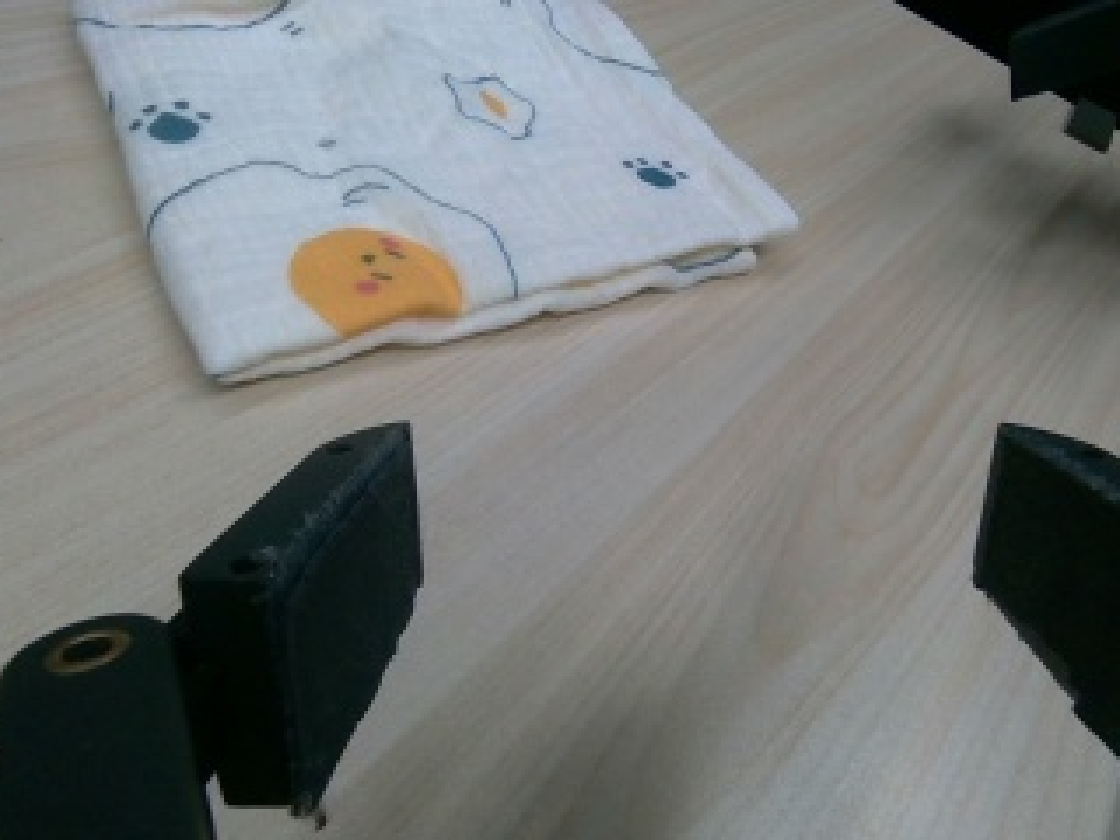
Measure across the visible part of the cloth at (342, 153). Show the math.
True size ≈ 15.3 cm
Endpoints: (133, 198), (671, 85)
Apparent size = sqrt((671 - 133)^2 + (198 - 85)^2) = 550 px
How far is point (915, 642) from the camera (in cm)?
15.5
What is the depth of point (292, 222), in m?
0.168
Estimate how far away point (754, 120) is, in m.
0.273
